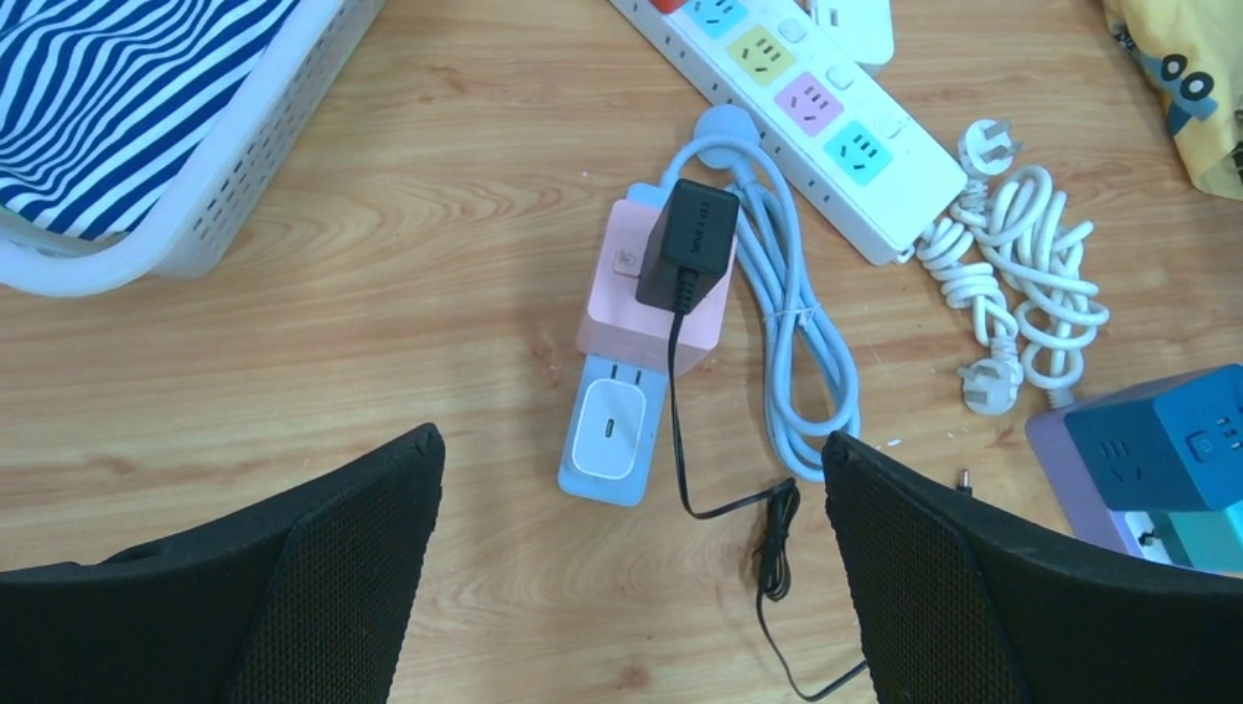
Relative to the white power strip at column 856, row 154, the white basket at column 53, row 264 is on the left in the image.
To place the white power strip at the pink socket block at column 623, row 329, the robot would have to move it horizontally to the left in the image.
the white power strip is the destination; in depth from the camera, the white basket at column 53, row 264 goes farther
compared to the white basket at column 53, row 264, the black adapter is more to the right in this shot.
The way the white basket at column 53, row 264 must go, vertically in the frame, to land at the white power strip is up.
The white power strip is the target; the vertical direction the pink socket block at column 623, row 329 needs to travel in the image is up.
